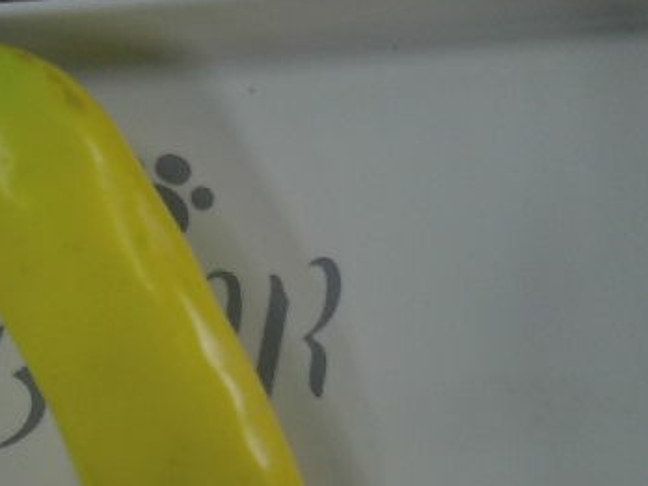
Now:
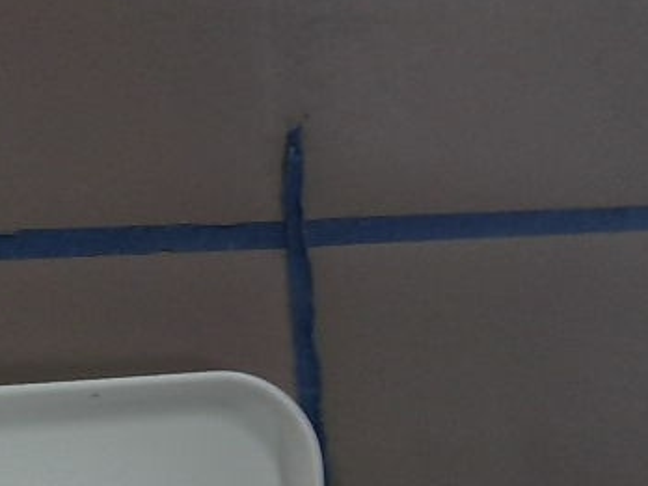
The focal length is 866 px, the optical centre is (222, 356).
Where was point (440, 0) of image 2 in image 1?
out of view
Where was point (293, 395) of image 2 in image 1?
out of view
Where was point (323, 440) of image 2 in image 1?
out of view
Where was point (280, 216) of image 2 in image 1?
out of view
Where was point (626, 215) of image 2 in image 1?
out of view
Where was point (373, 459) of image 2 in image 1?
out of view
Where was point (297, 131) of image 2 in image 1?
out of view
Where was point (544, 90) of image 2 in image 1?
out of view
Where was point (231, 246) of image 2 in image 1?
out of view
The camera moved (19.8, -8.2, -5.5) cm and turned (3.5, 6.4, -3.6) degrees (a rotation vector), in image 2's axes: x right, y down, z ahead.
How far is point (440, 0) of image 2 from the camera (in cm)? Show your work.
Match in image 1: out of view, so can't triangulate
Depth ~ 33.6 cm
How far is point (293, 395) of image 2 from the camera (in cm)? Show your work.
Match in image 1: out of view, so can't triangulate
Depth ~ 30.5 cm
